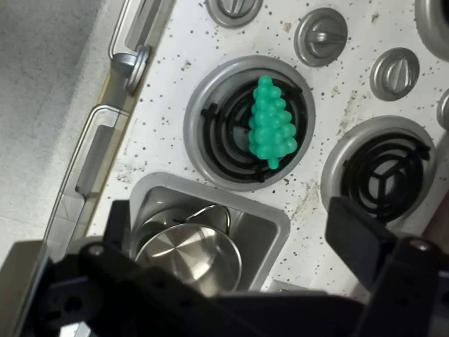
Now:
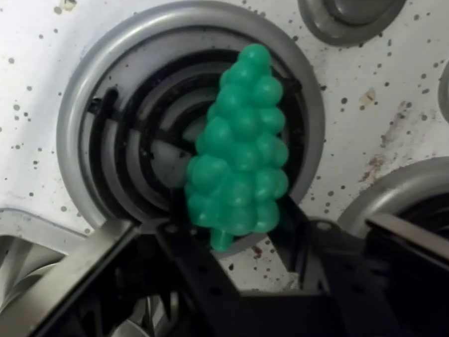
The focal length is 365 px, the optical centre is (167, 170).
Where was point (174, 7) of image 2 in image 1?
[238, 60]
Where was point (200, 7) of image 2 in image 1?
[250, 59]
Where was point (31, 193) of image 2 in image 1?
[169, 162]
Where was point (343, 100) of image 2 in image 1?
[322, 93]
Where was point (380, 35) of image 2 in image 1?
[336, 60]
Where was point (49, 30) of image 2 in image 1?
[178, 79]
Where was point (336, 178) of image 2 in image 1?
[324, 135]
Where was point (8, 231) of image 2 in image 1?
[159, 184]
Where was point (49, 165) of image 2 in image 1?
[179, 146]
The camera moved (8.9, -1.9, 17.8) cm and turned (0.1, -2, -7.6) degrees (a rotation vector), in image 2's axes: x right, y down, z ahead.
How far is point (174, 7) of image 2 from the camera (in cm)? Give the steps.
Same point in image 1: (238, 60)
Lens distortion: small
Corrected for the turn = (238, 60) rotated by (-0.1, 2, 7.6) degrees = (265, 71)
Shift in x = 265 − 174 = 91 px
Pixels from centre = 265 − 167 = 98 px
Depth = (focal length × move right − pixels from centre × move ahead) ÷ shift = (365 × 8.9 − 98 × 17.8) ÷ 91 = (3248.5 − 1744.4) ÷ 91 = 1504.1 ÷ 91 = 16.5 cm
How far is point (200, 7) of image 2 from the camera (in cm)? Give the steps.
Same point in image 1: (250, 59)
Lens distortion: small
Corrected for the turn = (250, 59) rotated by (-0.1, 2, 7.6) degrees = (278, 72)
Shift in x = 278 − 200 = 78 px
Pixels from centre = 278 − 167 = 111 px
Depth = (focal length × move right − pixels from centre × move ahead) ÷ shift = (365 × 8.9 − 111 × 17.8) ÷ 78 = (3248.5 − 1975.8) ÷ 78 = 1272.7 ÷ 78 = 16.3 cm
